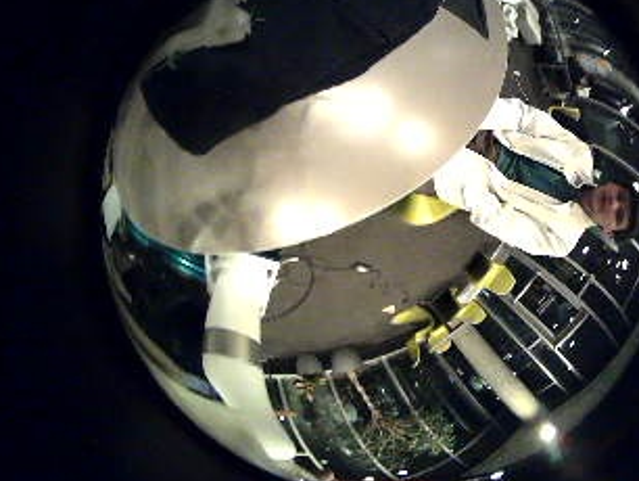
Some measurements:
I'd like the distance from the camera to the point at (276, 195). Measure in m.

Around 0.169 metres.

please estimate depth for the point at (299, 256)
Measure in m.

Depth: 1.226 metres.

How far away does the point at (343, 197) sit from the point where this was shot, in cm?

That's 17.5 centimetres.

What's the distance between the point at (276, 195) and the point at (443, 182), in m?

Around 0.447 metres.

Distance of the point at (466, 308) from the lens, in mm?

I'd say 1851 millimetres.

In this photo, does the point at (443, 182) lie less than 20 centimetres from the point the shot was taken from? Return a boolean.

False

